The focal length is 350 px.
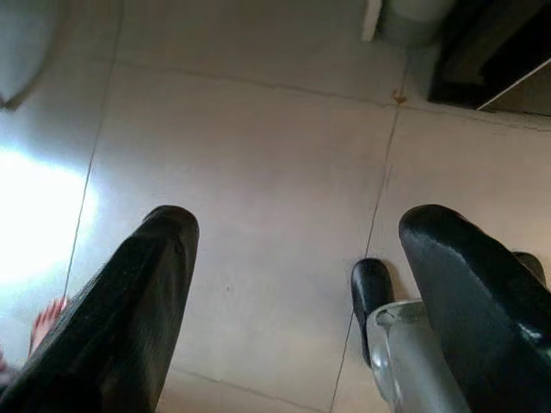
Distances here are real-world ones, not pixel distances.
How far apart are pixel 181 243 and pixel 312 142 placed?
1.860 ft

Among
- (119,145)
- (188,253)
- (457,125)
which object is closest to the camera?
(188,253)

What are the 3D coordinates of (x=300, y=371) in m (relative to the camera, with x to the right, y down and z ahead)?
(0.038, 0.300, 0.638)

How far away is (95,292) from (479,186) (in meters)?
0.647

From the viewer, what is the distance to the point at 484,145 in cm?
59.0

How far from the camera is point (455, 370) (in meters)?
0.079

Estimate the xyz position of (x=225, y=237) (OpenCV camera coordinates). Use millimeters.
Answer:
(-99, 57, 656)

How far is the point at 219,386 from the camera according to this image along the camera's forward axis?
0.660 metres

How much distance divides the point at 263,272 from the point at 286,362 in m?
0.170

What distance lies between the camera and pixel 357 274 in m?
0.609

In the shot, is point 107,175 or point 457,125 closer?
point 457,125

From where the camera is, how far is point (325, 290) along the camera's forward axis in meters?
0.631

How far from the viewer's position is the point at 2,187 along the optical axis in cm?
73.8

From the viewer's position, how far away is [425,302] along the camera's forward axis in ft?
0.301

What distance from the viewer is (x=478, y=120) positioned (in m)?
0.591

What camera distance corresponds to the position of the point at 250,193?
0.648 metres

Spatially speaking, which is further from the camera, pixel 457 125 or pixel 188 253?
pixel 457 125

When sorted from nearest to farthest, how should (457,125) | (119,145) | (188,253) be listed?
(188,253) < (457,125) < (119,145)

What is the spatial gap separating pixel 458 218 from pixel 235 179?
58.1 centimetres

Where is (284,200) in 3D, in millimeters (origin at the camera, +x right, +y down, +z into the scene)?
(10, -12, 639)

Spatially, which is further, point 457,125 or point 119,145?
point 119,145

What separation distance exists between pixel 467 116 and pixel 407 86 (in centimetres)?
11.3

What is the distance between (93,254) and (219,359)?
0.326m
